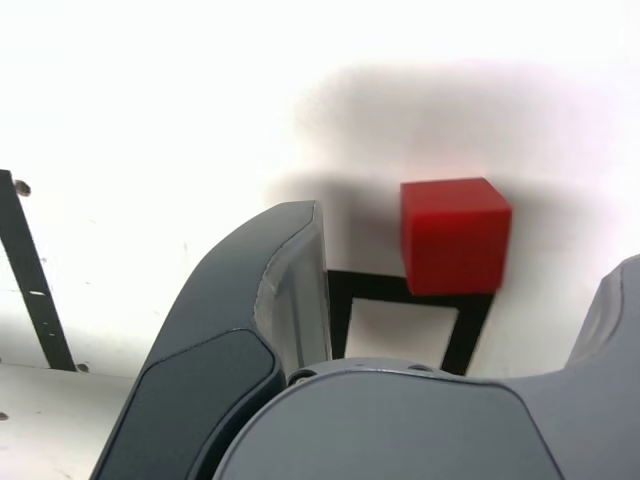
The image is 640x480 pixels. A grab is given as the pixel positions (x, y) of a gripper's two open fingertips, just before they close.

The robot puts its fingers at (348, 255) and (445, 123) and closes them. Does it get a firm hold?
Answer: No

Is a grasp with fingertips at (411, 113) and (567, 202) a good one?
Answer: No

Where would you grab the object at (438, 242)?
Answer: [[367, 183], [512, 262]]

